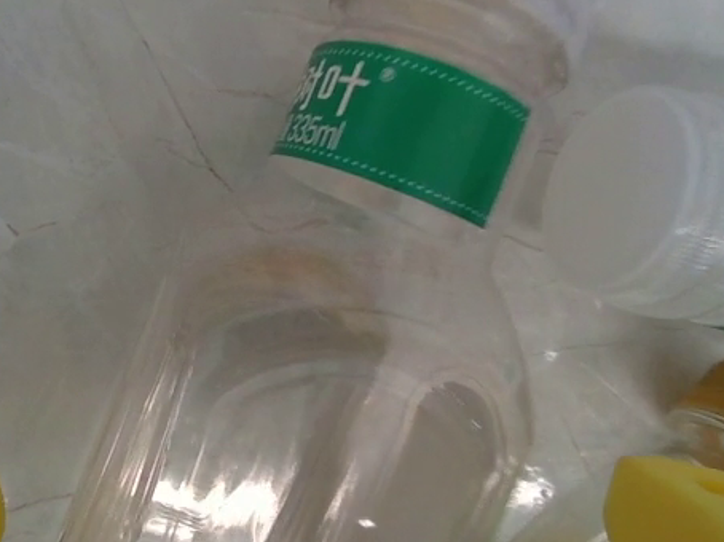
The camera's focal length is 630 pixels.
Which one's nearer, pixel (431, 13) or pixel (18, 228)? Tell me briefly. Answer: The nearer to the camera, of pixel (431, 13) and pixel (18, 228), is pixel (431, 13).
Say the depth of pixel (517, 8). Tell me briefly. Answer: The camera is separated from pixel (517, 8) by 88 mm.
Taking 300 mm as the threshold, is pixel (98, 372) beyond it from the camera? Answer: No
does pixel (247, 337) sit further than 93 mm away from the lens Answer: Yes
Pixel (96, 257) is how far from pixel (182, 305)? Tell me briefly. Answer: Taking depth into account, pixel (182, 305) and pixel (96, 257) are 19 mm apart.
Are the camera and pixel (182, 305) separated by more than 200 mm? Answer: No
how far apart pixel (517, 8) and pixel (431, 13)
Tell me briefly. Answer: In the real scene, pixel (517, 8) and pixel (431, 13) are separated by 12 mm, point to point.
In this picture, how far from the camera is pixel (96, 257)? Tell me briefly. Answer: The camera sees pixel (96, 257) at a depth of 119 mm.
